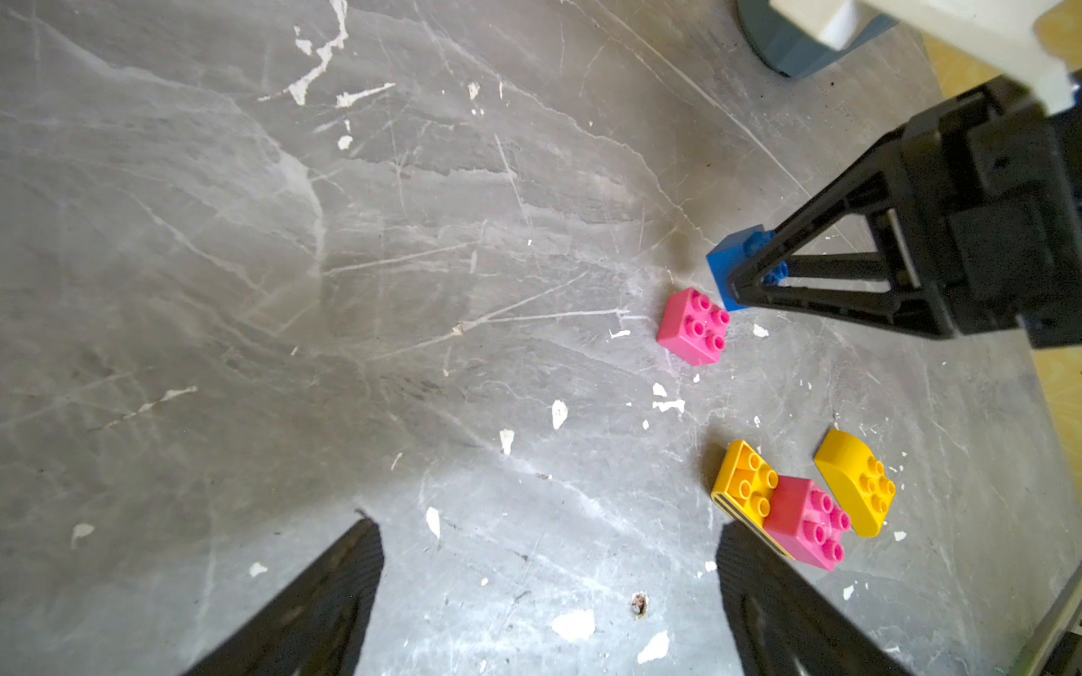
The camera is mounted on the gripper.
- the pink brick at [696, 322] width, estimated: 1.5 inches
- est. distance the blue lego brick at [741, 245] to the pink brick at [696, 322]: 1.7 inches
- the pink brick at [696, 322] depth value: 8.3 inches
